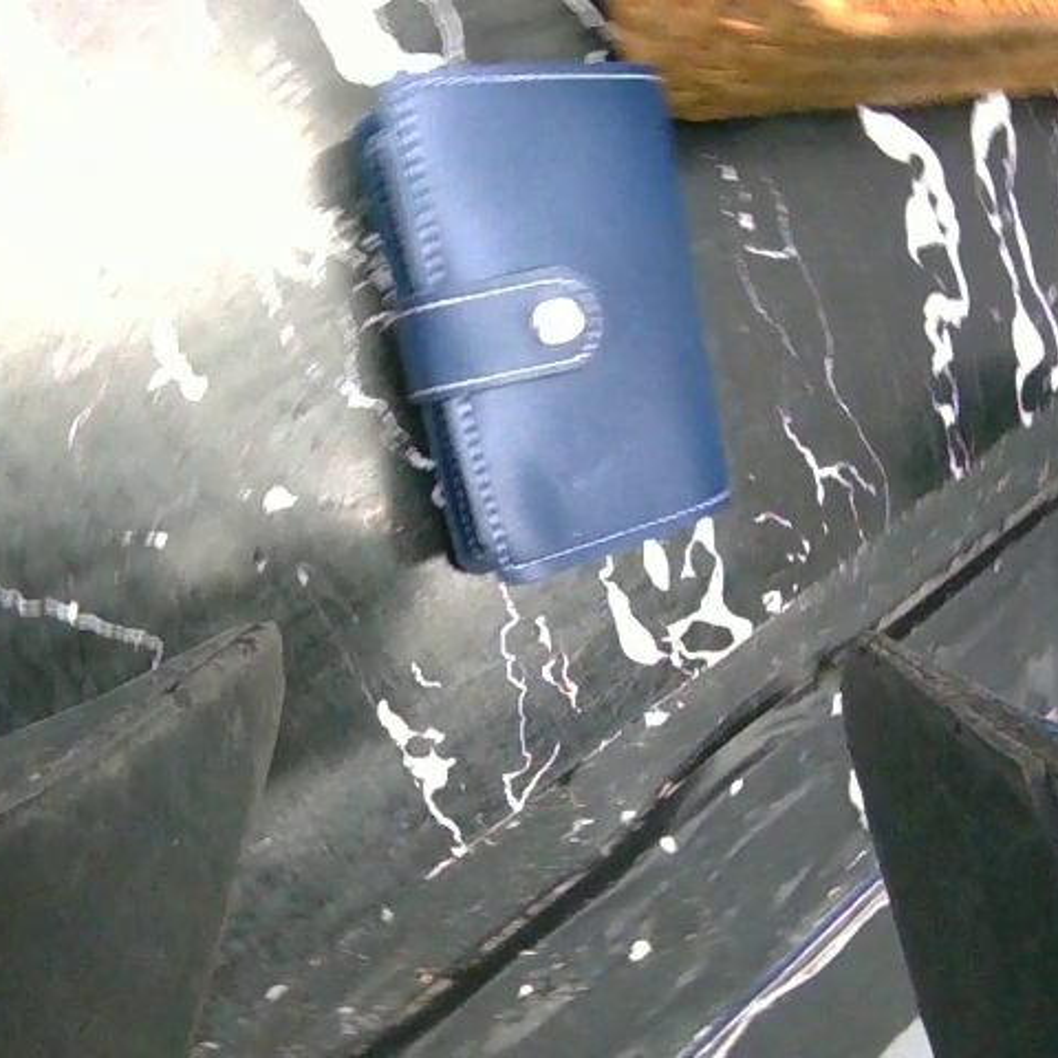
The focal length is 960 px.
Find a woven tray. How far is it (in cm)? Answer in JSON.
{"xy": [757, 56], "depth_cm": 20.6}
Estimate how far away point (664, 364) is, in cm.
21.9
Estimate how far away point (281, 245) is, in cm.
20.1
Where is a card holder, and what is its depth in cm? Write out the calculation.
Pixel: (523, 188)
Endpoints: (501, 66), (589, 563)
Span in pixels = sqrt((589 - 501)^2 + (563 - 66)^2) = 505 px
Actual span ≈ 10.5 cm
Distance from the camera = focal length * actual span / span in pixels = 960 * 10.5 / 505 = 20.0 cm
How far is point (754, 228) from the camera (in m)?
0.261
